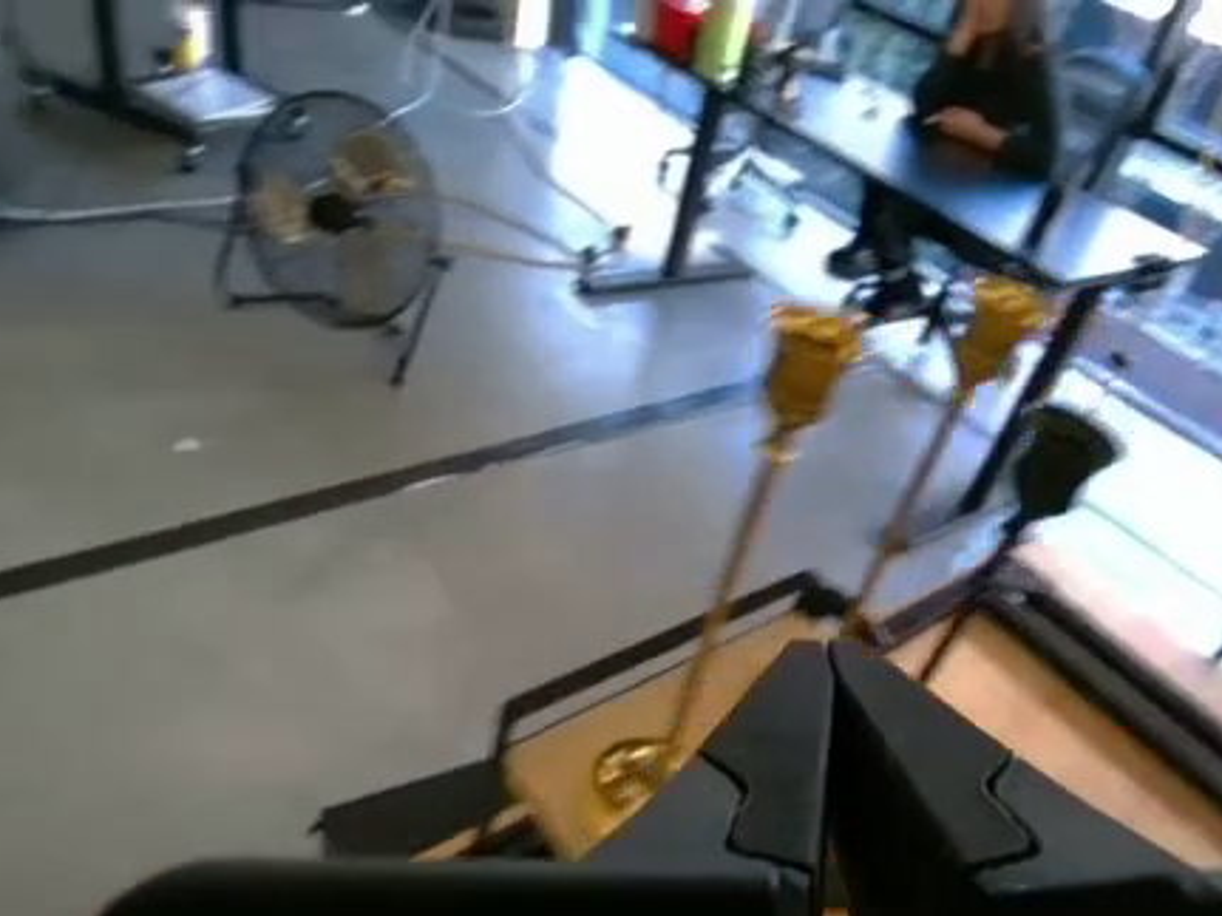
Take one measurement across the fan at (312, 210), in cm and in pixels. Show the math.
True span ≈ 53.0 cm
Edge pixels: (237, 174), (444, 274)
Span in pixels = sqrt((444 - 237)^2 + (274 - 174)^2) = 230 px
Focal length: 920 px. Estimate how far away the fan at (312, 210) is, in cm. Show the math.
Distance from the camera = focal length * true span / span in pixels = 920 * 53.0 / 230 = 212.0 cm
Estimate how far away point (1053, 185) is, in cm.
225.6
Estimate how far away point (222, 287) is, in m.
2.392
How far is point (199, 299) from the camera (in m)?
2.334
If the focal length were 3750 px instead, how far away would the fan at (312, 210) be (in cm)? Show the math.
Distance from the camera = focal length * true span / span in pixels = 3750 * 53.0 / 230 = 864.1 cm
